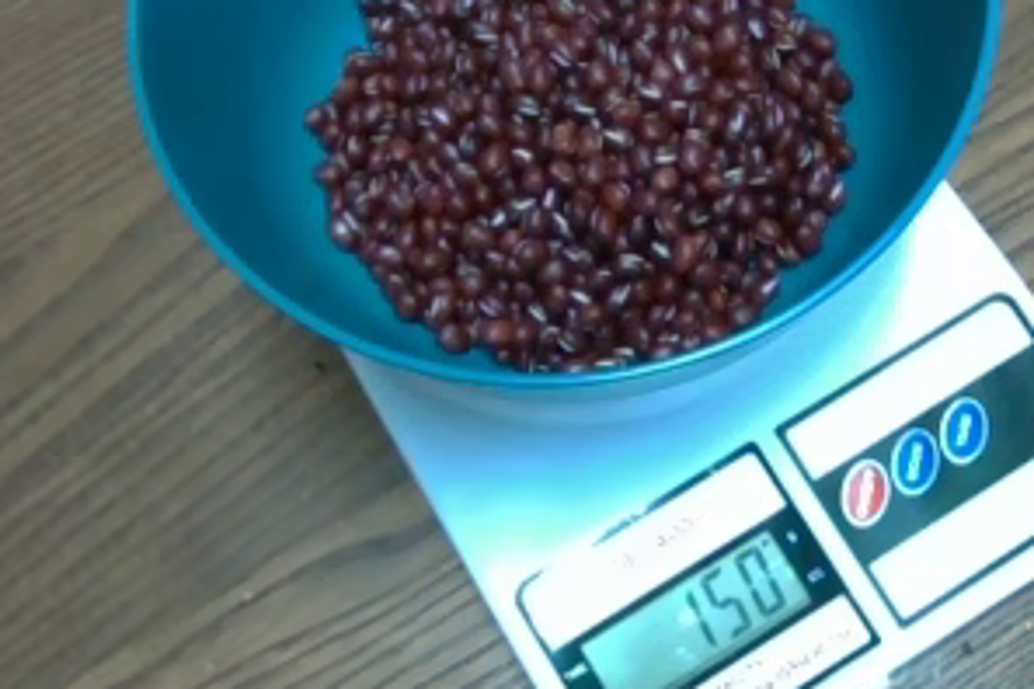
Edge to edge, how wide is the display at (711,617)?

0.021 m

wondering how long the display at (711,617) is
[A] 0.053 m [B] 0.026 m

A

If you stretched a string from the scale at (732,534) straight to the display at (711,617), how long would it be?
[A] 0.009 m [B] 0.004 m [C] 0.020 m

C

